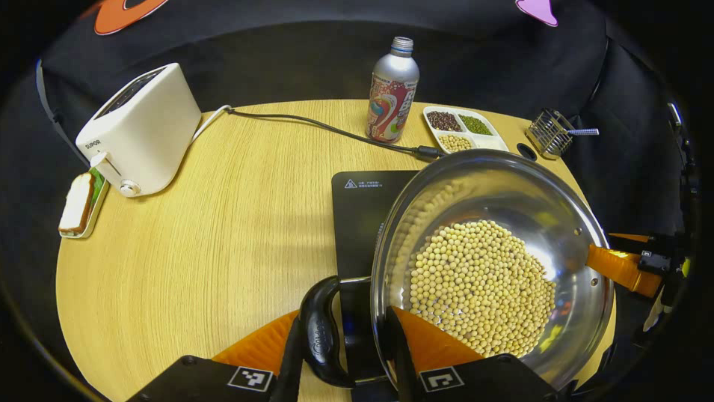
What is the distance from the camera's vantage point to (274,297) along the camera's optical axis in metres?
0.209

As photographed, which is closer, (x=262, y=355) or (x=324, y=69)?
(x=262, y=355)

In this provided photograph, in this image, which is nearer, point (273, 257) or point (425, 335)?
point (425, 335)

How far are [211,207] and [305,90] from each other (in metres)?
0.296

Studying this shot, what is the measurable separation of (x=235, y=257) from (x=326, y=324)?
15.8cm

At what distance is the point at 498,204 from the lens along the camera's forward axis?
0.725 ft

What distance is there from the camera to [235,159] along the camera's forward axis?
0.306m

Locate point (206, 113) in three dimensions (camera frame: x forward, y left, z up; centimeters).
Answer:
(37.5, 29.4, 20.0)

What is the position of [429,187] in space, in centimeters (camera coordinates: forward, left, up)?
(17.7, -5.5, 1.2)

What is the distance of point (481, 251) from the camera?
209mm

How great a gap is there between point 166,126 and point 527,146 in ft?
2.055

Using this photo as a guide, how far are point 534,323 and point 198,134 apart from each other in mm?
552

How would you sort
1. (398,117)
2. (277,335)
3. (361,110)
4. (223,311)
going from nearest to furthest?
(277,335), (223,311), (398,117), (361,110)

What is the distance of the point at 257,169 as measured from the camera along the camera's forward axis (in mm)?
299

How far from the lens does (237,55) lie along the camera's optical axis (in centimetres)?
31.0

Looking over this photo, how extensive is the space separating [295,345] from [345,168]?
0.830 feet

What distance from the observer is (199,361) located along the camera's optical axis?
0.057 meters

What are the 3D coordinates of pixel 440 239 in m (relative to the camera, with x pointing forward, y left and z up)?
(0.213, -0.079, -0.041)

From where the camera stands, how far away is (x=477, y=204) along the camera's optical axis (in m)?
0.221

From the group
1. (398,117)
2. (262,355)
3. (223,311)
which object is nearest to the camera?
(262,355)

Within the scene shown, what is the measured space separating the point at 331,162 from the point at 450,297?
23.5 centimetres

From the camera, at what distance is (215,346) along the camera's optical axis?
16.6 centimetres

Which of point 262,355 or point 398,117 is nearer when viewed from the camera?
point 262,355
